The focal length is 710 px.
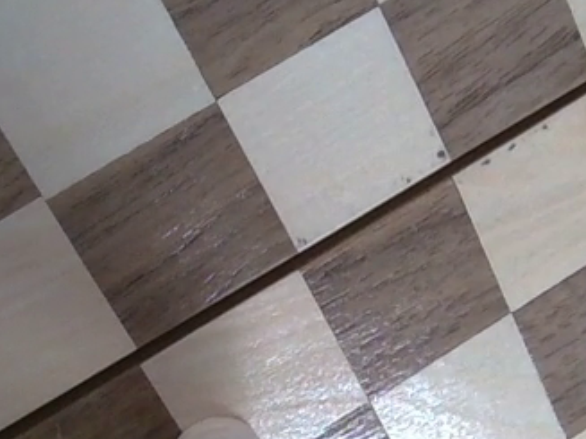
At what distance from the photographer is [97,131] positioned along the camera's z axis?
0.107 meters

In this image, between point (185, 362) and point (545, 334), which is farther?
point (545, 334)

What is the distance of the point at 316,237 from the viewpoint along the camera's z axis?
11.8cm

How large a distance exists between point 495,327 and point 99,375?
7.1cm

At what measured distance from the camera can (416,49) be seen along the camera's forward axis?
0.121 metres

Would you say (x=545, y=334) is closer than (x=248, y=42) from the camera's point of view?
No

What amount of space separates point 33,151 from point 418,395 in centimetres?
7.8

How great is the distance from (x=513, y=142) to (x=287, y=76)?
0.042 m

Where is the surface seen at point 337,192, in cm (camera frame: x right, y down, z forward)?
(0.7, -0.4, 11.9)

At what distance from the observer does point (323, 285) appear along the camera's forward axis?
11.9 centimetres

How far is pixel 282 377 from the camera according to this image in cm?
11.8

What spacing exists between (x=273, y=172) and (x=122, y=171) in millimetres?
24

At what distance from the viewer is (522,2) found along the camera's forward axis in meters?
0.126

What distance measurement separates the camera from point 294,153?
0.116 m

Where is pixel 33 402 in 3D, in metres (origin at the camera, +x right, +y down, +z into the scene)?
(-0.041, 0.029, 0.106)

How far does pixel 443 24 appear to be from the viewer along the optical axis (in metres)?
0.122
